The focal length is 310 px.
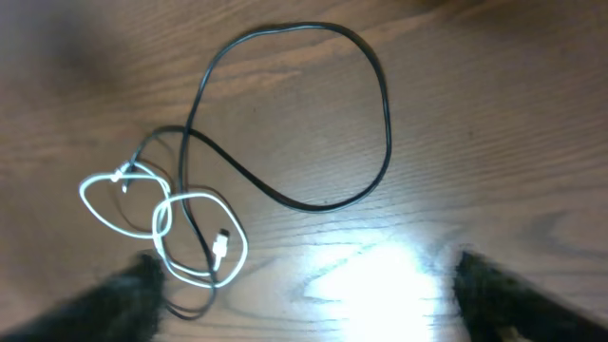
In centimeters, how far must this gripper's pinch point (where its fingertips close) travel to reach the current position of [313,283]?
25.2

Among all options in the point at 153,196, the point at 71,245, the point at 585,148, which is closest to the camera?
the point at 585,148

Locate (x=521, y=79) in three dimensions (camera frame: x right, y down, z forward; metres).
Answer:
(0.181, -0.074, 0.251)

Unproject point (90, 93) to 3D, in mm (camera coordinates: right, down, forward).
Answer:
(-253, -91, 368)

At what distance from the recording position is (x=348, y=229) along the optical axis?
311 millimetres

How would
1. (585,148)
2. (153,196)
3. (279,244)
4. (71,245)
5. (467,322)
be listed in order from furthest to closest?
1. (71,245)
2. (153,196)
3. (279,244)
4. (585,148)
5. (467,322)

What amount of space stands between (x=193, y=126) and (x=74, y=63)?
6.96 inches

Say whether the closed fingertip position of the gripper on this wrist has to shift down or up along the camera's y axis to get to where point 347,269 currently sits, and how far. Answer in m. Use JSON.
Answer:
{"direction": "down", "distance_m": 0.068}

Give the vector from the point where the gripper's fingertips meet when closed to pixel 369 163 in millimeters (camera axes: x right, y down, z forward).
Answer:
(65, -40, 200)

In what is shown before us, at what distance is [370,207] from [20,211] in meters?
0.483

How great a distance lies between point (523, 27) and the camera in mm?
245

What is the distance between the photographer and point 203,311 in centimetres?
37.5

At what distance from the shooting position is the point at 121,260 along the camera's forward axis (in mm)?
397

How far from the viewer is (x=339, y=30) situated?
0.927 feet

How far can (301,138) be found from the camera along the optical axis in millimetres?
308

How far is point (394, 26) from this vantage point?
0.886 ft

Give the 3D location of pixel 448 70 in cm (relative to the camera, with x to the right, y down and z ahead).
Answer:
(12.8, -8.5, 26.5)

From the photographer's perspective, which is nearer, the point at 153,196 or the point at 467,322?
the point at 467,322

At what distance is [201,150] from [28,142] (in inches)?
10.41

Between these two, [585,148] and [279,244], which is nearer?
[585,148]

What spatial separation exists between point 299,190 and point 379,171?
0.082m

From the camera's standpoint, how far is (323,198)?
1.024 feet

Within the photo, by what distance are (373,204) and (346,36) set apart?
0.160 metres

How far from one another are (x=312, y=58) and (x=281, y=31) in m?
0.040

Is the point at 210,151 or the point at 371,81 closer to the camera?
the point at 371,81

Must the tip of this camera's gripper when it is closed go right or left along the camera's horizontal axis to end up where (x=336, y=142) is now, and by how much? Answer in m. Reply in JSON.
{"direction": "right", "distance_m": 0.035}

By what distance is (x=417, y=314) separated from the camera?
30.6 centimetres
